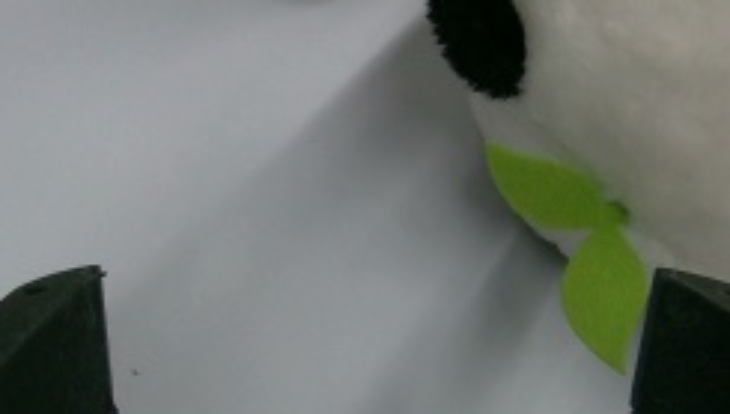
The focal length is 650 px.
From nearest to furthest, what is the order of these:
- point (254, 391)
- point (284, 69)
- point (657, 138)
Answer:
point (657, 138) < point (254, 391) < point (284, 69)

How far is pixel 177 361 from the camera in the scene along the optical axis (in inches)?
6.67

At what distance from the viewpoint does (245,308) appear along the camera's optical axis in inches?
7.10

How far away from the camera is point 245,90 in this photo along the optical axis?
0.711ft

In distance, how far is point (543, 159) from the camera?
157 millimetres

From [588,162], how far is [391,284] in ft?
0.220

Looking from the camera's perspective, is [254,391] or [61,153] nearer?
[254,391]

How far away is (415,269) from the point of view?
0.196 m

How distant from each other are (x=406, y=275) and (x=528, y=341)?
0.040 metres

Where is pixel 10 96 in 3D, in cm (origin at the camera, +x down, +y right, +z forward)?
(-3.5, -11.3, 20.0)

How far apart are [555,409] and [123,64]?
0.173 meters

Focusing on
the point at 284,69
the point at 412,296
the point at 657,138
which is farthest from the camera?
the point at 284,69

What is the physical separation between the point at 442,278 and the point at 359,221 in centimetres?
3.1

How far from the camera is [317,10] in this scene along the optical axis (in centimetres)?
23.9

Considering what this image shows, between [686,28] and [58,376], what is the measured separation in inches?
5.06

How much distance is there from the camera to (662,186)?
14.3 centimetres

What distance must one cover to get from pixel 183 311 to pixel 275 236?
0.035m

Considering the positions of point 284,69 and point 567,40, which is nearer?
point 567,40

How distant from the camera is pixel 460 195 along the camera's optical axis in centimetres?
21.1

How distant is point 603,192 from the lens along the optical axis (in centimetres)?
15.3

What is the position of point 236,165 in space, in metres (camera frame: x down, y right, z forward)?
(-0.013, -0.040, 0.202)

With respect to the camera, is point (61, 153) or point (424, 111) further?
point (424, 111)

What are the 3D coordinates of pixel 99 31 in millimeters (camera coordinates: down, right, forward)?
(-60, -90, 218)
